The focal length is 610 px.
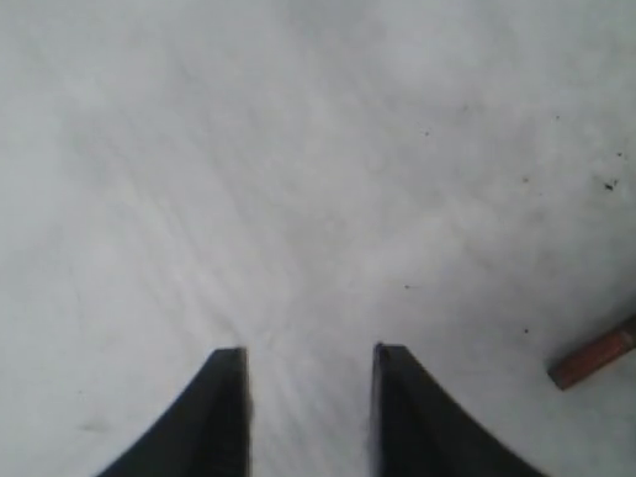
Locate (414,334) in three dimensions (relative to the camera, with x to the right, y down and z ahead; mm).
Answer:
(36, 35, 227)

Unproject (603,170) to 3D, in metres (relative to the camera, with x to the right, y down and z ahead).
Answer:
(0.103, -0.025, 0.223)

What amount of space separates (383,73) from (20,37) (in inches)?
5.56

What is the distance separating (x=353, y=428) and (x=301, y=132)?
11.2cm

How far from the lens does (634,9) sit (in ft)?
0.728

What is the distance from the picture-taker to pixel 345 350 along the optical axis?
0.749ft

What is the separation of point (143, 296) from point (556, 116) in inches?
6.58

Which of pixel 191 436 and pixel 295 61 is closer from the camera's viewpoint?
pixel 191 436

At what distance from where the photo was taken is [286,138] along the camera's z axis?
0.228m

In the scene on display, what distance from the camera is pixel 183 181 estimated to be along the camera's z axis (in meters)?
0.230

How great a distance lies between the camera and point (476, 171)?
0.738 feet

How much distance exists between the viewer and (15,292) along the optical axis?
9.21 inches

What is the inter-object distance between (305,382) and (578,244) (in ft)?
0.367

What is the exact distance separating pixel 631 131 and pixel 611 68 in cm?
2.4

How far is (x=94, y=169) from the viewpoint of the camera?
0.761 feet

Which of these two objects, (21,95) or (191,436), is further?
(21,95)

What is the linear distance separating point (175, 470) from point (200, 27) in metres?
0.191

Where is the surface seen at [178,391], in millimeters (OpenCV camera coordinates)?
(-53, 58, 231)

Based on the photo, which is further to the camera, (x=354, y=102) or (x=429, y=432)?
(x=354, y=102)

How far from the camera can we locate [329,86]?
0.227m

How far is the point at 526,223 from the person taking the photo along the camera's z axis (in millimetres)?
225
